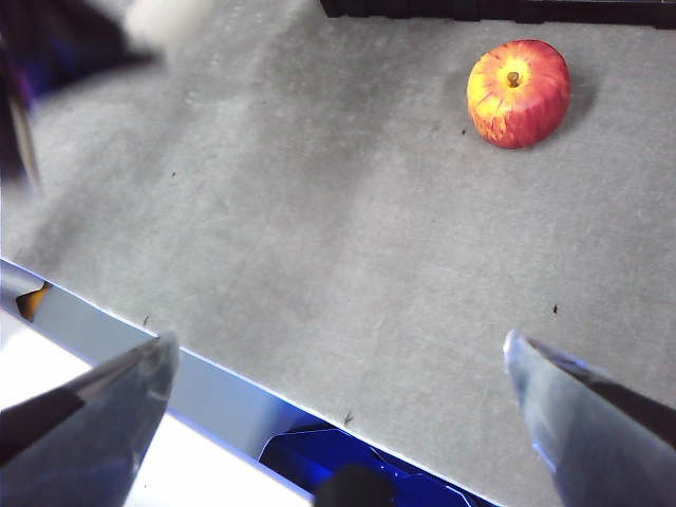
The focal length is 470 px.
### Does the apple measure wider than 6 inches across? Reply YES or NO.
NO

### Estimate how far from the lens the apple is.
12.9 inches from the camera.

